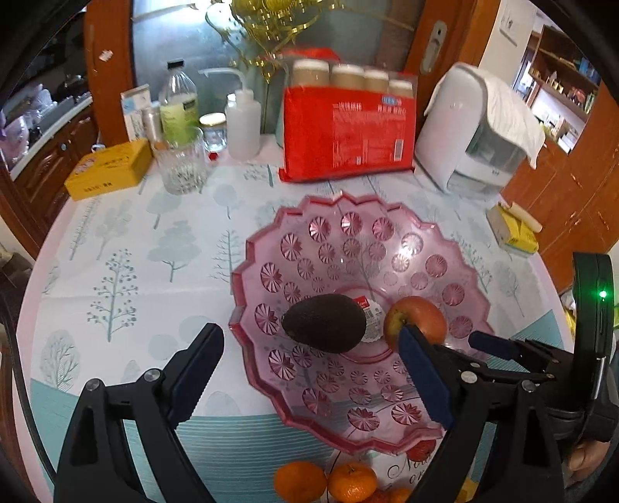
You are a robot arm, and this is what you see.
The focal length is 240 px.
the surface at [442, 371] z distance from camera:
0.071 m
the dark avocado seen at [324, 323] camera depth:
0.196 m
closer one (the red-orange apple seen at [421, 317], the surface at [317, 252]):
the red-orange apple seen at [421, 317]
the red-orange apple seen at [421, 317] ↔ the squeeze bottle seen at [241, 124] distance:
0.395 m
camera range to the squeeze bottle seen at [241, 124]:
0.351 m
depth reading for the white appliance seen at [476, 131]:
0.312 m
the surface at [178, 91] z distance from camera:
0.291 m
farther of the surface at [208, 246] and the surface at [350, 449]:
the surface at [208, 246]
